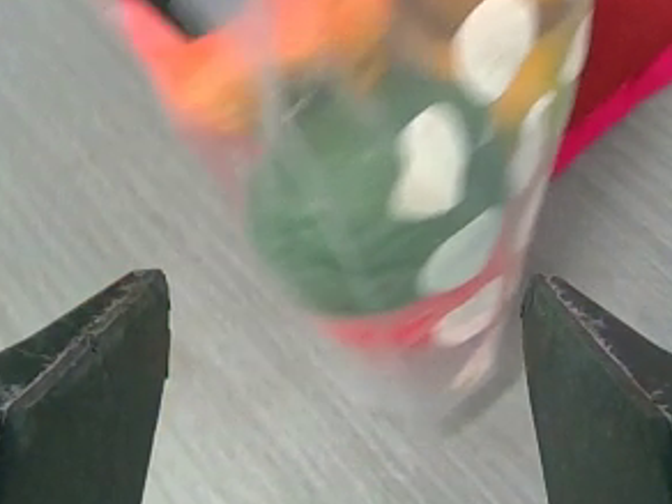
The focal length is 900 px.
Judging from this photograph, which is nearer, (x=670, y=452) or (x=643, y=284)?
(x=670, y=452)

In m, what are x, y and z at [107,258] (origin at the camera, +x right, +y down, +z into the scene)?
(-0.109, 0.003, 0.436)

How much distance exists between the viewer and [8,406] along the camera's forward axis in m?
0.09

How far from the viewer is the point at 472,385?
1.244 feet

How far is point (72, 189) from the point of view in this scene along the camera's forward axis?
1.478ft

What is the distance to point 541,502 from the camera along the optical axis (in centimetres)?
36.7

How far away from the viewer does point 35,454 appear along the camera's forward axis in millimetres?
92

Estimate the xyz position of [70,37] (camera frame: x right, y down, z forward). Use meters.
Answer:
(-0.142, -0.115, 0.478)

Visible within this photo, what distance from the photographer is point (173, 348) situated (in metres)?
0.41

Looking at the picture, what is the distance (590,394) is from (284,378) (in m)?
0.30

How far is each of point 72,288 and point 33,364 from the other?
0.34 meters

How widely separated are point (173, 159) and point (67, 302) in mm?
85

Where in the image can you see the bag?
[401,51]

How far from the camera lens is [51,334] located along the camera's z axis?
0.11 meters

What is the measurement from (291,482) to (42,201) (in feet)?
0.61

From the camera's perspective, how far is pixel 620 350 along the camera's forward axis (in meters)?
0.11
